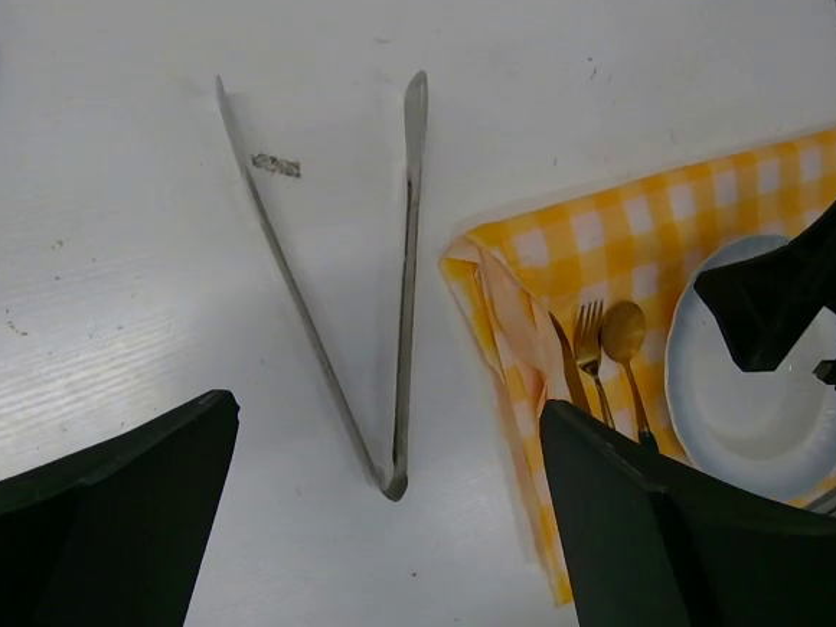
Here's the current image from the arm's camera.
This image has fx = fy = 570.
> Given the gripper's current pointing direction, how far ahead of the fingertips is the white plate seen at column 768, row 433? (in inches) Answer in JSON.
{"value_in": 6.1}
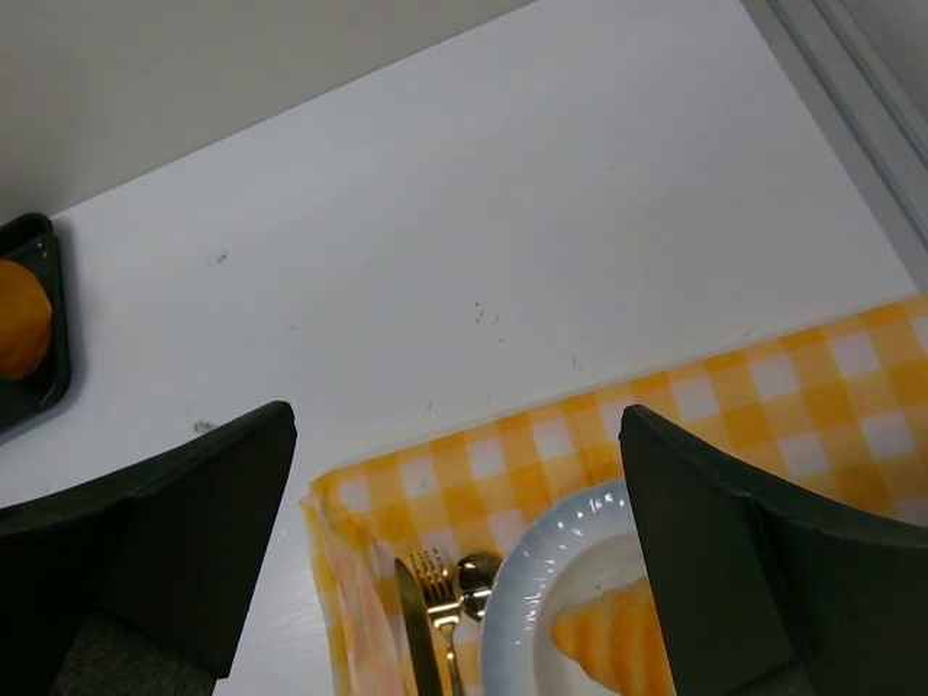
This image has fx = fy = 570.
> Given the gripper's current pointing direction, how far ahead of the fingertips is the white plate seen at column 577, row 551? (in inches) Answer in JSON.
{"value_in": 1.9}
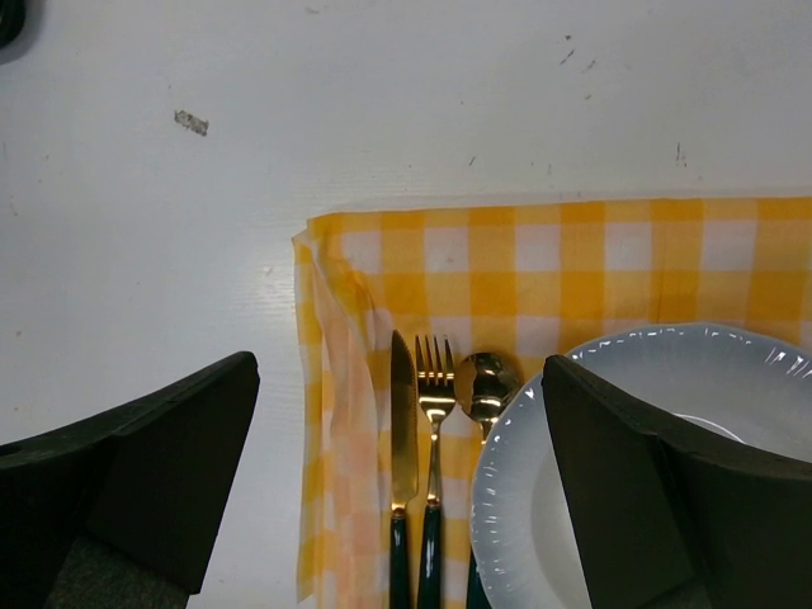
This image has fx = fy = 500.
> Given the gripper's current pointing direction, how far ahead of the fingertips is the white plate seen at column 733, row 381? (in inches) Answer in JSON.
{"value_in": 1.8}
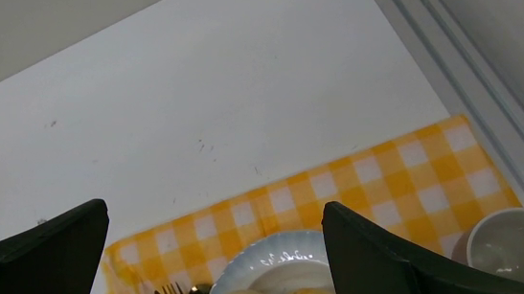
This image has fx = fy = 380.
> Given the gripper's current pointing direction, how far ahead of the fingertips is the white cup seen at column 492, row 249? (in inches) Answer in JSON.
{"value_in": 3.3}
